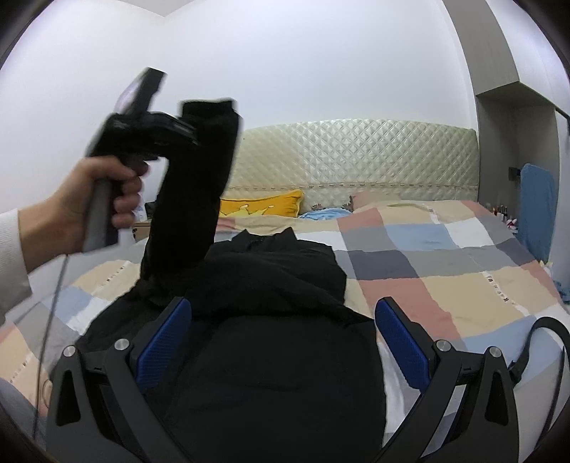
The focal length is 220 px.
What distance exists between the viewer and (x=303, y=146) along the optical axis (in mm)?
1127

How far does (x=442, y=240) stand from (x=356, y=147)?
2.143 ft

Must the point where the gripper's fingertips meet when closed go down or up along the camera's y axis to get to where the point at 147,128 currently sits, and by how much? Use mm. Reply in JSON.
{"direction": "up", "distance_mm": 131}

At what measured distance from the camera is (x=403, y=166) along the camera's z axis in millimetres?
985

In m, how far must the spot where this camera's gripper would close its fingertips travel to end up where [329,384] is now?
0.187

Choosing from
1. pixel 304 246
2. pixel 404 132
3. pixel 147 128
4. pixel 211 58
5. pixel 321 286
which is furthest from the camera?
pixel 211 58

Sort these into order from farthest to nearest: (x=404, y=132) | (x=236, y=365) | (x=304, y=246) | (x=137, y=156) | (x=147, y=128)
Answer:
(x=404, y=132) > (x=304, y=246) > (x=236, y=365) > (x=137, y=156) > (x=147, y=128)

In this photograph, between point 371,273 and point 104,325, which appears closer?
point 104,325

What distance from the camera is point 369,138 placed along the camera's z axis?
3.299ft

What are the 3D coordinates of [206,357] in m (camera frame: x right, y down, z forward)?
(-0.114, 0.181, 0.275)

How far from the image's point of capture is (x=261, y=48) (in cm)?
102.6

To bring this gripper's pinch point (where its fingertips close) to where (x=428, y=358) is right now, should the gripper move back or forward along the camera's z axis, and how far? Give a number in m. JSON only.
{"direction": "back", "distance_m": 0.070}

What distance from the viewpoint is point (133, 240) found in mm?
1316

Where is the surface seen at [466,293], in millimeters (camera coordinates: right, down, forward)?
(460, 147, 392)

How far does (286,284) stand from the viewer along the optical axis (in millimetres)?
386

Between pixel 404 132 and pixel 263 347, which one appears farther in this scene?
pixel 404 132

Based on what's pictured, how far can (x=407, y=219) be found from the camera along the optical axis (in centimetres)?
76.7

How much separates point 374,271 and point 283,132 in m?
0.920

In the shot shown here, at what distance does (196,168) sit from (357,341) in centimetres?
33.6

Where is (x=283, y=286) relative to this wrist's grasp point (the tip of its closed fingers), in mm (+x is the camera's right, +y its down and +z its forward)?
(-1, 55, 254)

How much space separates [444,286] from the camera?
1.453 ft

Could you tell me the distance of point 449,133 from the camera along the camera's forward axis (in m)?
0.835

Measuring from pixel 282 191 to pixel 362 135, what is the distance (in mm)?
549

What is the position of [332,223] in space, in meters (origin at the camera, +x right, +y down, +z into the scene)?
(0.209, -0.047, 0.918)

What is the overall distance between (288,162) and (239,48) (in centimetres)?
91.5

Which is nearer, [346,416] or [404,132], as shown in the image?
[346,416]

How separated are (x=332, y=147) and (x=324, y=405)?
113.1 cm
